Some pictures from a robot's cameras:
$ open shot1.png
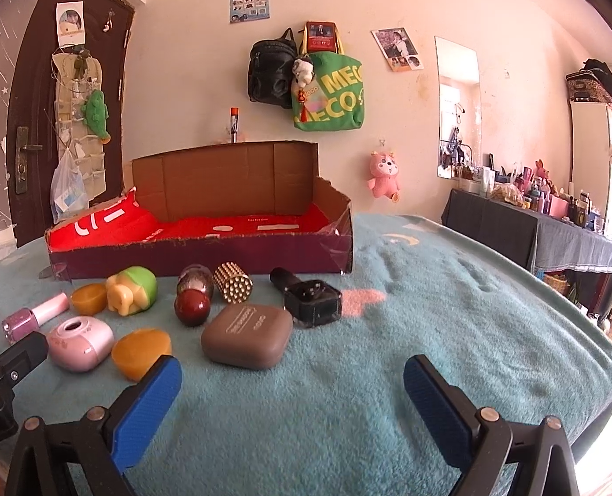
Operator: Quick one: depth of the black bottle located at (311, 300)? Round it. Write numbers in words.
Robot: Eighteen centimetres.
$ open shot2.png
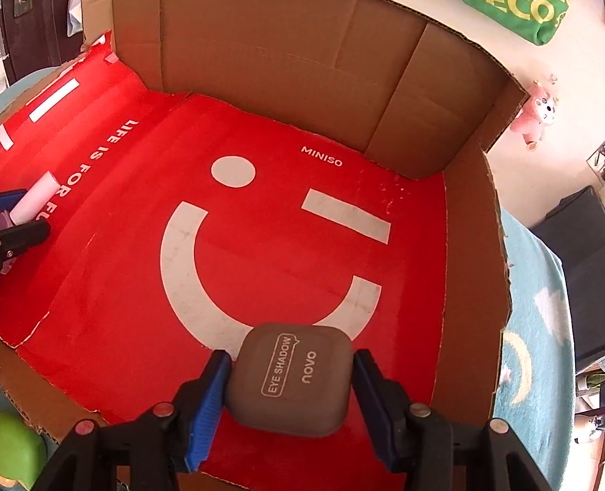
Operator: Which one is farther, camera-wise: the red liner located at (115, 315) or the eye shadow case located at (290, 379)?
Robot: The red liner.
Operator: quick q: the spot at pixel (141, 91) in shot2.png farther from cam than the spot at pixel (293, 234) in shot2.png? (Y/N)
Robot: Y.
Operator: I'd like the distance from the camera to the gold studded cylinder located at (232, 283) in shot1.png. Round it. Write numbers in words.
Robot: Twenty centimetres.
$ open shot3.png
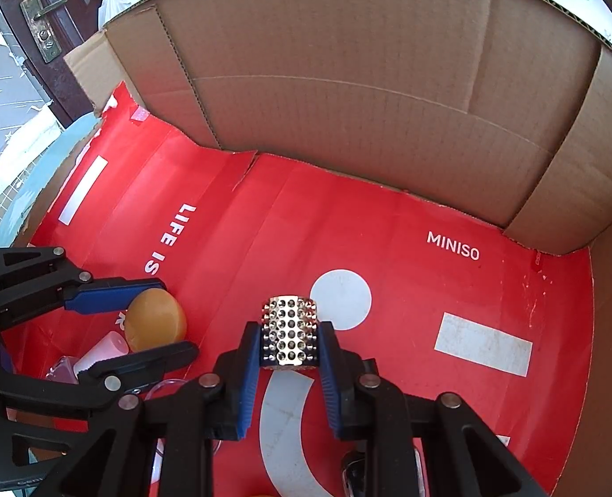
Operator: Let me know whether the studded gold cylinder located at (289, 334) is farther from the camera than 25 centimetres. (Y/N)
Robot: N.
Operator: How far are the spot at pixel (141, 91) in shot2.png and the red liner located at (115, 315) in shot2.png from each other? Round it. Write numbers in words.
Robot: Twenty-four centimetres.
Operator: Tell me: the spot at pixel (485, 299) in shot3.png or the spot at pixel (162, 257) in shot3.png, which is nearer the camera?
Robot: The spot at pixel (485, 299) in shot3.png.
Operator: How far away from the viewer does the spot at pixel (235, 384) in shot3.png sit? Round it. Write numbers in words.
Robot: Eight centimetres.
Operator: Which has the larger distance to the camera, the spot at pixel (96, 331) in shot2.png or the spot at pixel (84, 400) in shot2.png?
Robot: The spot at pixel (96, 331) in shot2.png.
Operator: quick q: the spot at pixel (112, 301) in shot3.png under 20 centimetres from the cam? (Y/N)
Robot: Y.
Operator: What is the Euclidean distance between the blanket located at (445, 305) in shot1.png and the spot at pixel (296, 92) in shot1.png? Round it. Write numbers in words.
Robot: One hundred twelve centimetres.
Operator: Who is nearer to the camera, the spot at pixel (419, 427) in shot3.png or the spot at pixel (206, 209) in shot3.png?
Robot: The spot at pixel (419, 427) in shot3.png.
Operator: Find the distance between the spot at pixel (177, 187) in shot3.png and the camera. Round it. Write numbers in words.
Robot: Eighteen centimetres.
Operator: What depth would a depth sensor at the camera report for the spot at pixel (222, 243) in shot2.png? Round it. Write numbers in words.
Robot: Sixteen centimetres.
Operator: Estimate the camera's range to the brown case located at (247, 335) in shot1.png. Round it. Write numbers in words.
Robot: Fourteen centimetres.
